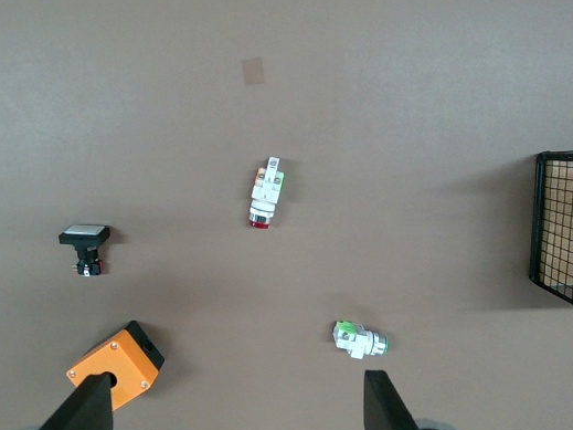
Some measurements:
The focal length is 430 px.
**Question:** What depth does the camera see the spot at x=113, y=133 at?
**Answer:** 50.1 centimeters

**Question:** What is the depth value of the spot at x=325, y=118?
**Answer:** 50.0 centimeters

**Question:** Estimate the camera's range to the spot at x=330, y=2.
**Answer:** 47.9 centimeters

